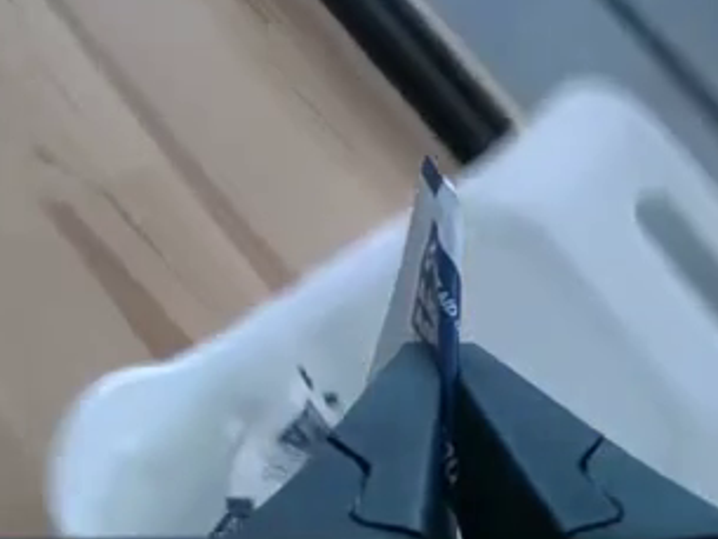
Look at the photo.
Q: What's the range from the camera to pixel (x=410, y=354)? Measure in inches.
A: 3.9 inches
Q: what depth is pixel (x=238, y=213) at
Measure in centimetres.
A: 26.5 centimetres
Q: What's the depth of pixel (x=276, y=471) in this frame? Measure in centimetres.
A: 23.0 centimetres
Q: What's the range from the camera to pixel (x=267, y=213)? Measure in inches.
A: 10.6 inches
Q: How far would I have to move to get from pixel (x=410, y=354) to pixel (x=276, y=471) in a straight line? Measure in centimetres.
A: 14.3 centimetres
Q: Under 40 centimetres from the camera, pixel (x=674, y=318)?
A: yes
